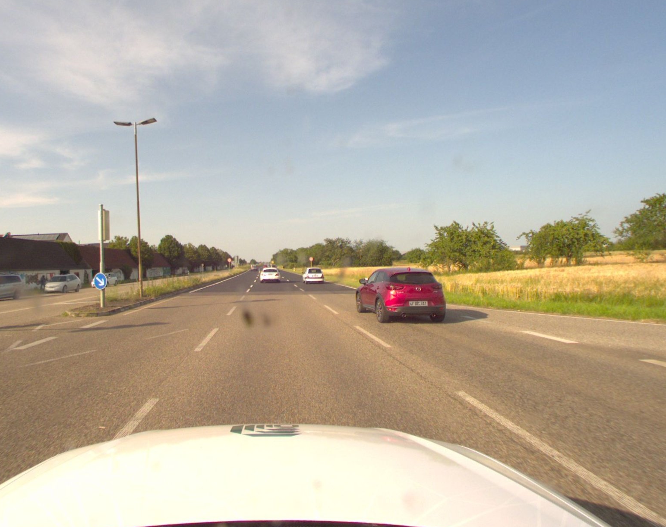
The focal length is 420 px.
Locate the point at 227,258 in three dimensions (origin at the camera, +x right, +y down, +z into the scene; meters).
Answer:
(-17.78, -0.81, 66.59)

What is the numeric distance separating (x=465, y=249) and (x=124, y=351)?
39255mm

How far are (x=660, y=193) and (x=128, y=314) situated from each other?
5085 cm

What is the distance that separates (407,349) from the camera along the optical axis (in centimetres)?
801

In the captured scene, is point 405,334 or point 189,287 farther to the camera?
point 189,287

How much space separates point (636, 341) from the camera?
933 cm

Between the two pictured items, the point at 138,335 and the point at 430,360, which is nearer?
the point at 430,360

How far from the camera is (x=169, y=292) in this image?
22.2 m

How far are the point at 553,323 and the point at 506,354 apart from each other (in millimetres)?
5090

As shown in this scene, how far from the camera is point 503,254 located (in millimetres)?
41884

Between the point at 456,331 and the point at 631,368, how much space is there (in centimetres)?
376

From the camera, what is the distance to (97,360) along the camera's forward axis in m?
6.41

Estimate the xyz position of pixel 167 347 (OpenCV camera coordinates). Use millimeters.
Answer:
(-3265, 1626, 7714)

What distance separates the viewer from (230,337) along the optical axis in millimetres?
9034

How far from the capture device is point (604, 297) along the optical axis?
16351 millimetres

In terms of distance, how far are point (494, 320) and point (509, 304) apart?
3.70 meters

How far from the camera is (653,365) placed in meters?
7.14

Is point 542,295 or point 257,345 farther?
point 542,295

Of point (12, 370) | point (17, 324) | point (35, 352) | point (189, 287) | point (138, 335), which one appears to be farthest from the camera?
point (189, 287)

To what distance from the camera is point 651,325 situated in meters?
11.8

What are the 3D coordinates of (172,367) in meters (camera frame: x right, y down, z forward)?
(-2.52, 1.59, 6.14)

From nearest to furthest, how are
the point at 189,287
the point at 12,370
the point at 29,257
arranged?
the point at 12,370 → the point at 189,287 → the point at 29,257

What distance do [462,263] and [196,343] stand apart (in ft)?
122
